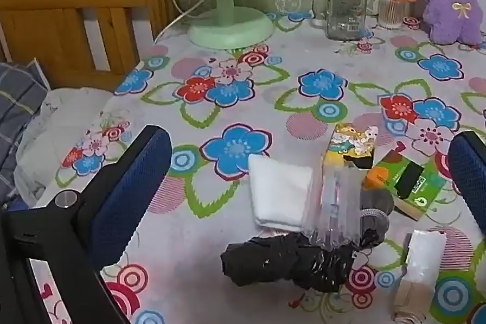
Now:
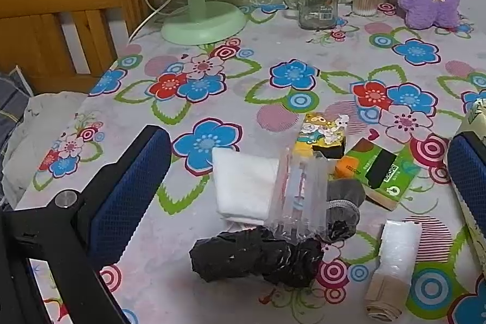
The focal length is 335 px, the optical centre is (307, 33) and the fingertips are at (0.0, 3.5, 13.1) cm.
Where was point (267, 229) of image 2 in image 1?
[304, 236]
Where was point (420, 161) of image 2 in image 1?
[444, 174]
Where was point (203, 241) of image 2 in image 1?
[235, 246]
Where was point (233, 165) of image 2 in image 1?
[271, 172]
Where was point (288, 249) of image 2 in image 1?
[321, 255]
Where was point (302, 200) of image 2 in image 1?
[338, 208]
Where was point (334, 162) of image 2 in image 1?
[365, 172]
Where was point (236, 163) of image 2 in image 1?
[273, 169]
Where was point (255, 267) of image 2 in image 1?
[290, 272]
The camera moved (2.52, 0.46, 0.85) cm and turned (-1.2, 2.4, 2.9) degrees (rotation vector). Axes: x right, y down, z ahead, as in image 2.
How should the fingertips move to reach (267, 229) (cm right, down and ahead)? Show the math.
In image 1: (304, 236)
Lens distortion: too large to triangulate
Depth ≈ 23.1 cm
Right of the camera ≈ -3.2 cm
Down from the camera ≈ 15.5 cm
Offset = (right, down, depth) - fingertips = (-3.2, 15.5, 23.1) - (0.0, 3.5, 13.1) = (-3.2, 12.0, 10.0) cm
Between the fingers? no
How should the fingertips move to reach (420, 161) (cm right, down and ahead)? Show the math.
In image 1: (444, 174)
Lens distortion: too large to triangulate
Depth ≈ 33.6 cm
Right of the camera ≈ 12.4 cm
Down from the camera ≈ 14.1 cm
Offset = (right, down, depth) - fingertips = (12.4, 14.1, 33.6) - (0.0, 3.5, 13.1) = (12.4, 10.6, 20.5) cm
Between the fingers? no
